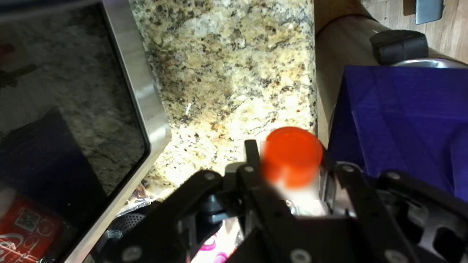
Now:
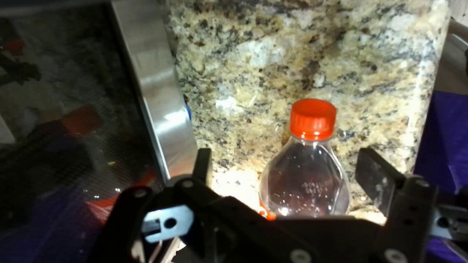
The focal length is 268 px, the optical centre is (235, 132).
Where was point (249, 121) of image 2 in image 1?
[199, 80]
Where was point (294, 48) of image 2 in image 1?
[222, 21]
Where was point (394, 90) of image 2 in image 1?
[289, 44]
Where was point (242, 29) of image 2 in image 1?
[186, 10]
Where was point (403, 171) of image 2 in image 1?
[308, 105]
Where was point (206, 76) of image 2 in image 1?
[164, 48]
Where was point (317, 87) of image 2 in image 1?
[241, 47]
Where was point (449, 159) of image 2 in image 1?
[352, 108]
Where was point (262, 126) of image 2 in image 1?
[209, 83]
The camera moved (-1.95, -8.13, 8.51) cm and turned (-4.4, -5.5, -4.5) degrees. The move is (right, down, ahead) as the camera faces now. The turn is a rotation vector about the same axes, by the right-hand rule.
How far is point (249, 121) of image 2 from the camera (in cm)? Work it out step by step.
Same point in image 1: (199, 80)
Lens distortion: small
Without the rotation = (199, 80) rotated by (4.4, 5.5, 4.5) degrees = (230, 57)
Shift in y = 57 - 121 = -64 px
Pixels from centre = 57 - 132 = -75 px
Depth = (focal length · move down - pixels from centre · move ahead) / shift = (268 · (-8.13) - (-75) · 8.51) / (-64) = (-2178.84 - (-638.25)) / (-64) = -1540.59 / (-64) = 24.1 cm
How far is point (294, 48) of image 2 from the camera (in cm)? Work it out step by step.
Same point in image 1: (222, 21)
Lens distortion: small
Without the rotation = (222, 21) rotated by (4.4, 5.5, 4.5) degrees = (258, -4)
Shift in y = -4 - 48 = -52 px
Pixels from centre = -4 - 132 = -136 px
Depth = (focal length · move down - pixels from centre · move ahead) / shift = (268 · (-8.13) - (-136) · 8.51) / (-52) = (-2178.84 - (-1157.36)) / (-52) = -1021.48 / (-52) = 19.6 cm
